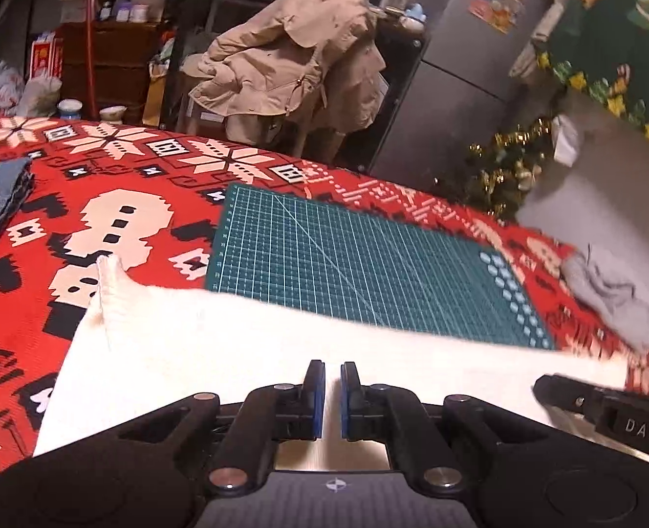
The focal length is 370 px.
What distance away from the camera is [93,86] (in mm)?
1189

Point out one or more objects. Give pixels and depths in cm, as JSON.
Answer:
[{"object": "flat white garment", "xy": [318, 341], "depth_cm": 18.6}, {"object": "flat green cutting mat", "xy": [353, 263], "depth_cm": 27.5}, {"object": "beige coat", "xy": [289, 62], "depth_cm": 84.1}, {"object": "red patterned bench", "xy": [108, 175], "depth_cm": 26.2}]

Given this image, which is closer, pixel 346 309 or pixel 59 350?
pixel 59 350

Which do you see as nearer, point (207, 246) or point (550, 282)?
point (207, 246)

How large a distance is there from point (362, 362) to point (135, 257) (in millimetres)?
152

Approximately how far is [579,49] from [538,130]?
0.405 meters

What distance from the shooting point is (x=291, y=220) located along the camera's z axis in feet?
0.954

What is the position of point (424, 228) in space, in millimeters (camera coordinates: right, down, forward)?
(101, -37, 359)

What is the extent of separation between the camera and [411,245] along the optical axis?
0.326 m

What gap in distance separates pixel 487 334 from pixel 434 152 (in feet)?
4.786

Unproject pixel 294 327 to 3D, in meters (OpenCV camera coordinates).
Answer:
(-0.016, 0.033, 0.188)

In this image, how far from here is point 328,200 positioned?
1.131 feet

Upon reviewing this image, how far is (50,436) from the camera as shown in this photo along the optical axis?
0.348 feet

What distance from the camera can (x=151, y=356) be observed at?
0.475 feet

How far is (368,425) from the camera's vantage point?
0.098 metres

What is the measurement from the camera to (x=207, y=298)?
0.181 m

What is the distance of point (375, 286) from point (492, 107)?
153.2 centimetres

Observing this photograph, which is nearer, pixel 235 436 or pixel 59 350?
pixel 235 436
